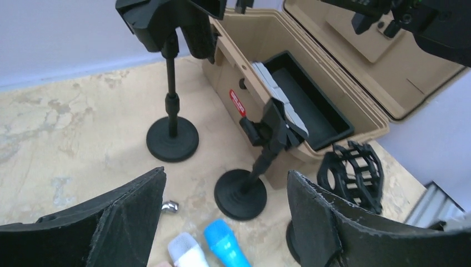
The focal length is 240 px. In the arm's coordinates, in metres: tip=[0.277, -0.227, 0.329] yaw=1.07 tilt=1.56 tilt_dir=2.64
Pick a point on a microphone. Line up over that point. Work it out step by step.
Microphone: at (220, 236)
Spot straight below the gripper: below the image
Error right in the image ≈ 0.045 m
Error up in the image ≈ 0.051 m
Image right, in the arm's axes = (cos(yaw), sin(yaw)) = (cos(1.07), sin(1.07)) = (0.480, 0.877)
Image up, in the arm's axes = (-sin(yaw), cos(yaw)) = (-0.877, 0.480)
Move = error right * image right + error up * image up = 0.045 * (0.480, 0.877) + 0.051 * (-0.877, 0.480) = (-0.023, 0.064) m
Goal = tip + move = (0.277, -0.227) + (-0.023, 0.064) = (0.254, -0.163) m
Distance to move = sqrt((-0.023)^2 + 0.064^2) = 0.068 m
Lined up before moving (within 0.02 m)? 0.068 >= 0.02, so no
